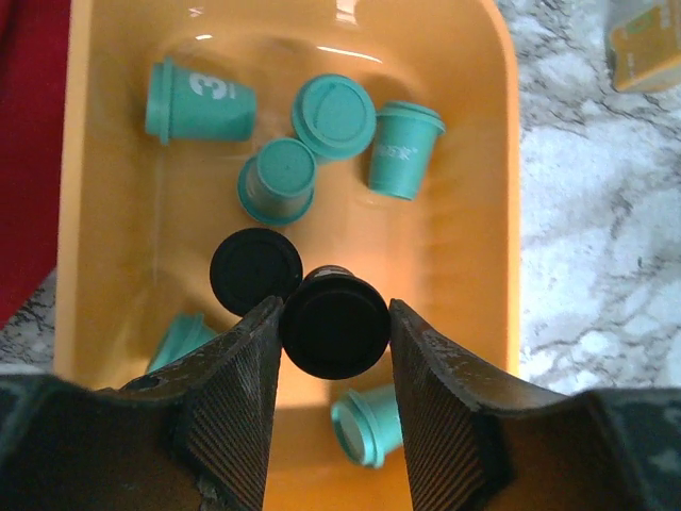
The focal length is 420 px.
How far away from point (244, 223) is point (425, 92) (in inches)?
4.52

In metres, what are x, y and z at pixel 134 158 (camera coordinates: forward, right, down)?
(0.175, -0.087, -0.042)

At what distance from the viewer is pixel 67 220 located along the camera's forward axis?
0.126 metres

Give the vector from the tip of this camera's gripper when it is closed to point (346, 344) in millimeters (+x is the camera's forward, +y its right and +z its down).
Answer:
(-15, 8, 10)

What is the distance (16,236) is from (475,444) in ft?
0.638

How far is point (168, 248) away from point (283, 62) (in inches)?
4.20

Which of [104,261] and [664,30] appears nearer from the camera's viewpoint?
[104,261]

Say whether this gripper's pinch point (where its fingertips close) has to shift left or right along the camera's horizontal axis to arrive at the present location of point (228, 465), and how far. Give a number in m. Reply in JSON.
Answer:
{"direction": "left", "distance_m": 0.017}

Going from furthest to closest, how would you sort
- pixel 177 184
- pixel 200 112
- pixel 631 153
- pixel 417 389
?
pixel 631 153 → pixel 177 184 → pixel 200 112 → pixel 417 389

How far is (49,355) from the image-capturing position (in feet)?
0.596

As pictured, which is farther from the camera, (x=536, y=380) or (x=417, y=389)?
(x=536, y=380)

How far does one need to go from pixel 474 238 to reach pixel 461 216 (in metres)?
0.014

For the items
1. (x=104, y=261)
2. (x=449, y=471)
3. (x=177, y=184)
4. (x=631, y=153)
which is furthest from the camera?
(x=631, y=153)

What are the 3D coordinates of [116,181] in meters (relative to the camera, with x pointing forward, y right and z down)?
(0.156, -0.085, -0.029)

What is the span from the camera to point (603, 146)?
10.36 inches

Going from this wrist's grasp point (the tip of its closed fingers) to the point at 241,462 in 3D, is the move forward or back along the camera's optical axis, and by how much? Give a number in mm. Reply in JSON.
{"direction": "back", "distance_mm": 55}

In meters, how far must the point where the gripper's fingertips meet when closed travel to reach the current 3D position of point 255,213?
0.065

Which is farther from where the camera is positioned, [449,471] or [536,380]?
[536,380]

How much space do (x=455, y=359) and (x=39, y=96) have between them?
0.201m

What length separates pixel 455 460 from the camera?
0.063 m

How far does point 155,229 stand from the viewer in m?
0.189

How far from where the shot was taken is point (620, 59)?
25.8 cm

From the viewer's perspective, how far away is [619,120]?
26.7 centimetres

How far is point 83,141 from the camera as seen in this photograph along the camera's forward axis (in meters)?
0.128

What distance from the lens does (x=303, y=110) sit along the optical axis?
0.544ft

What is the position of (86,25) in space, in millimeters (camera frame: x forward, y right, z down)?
(129, -79, -72)
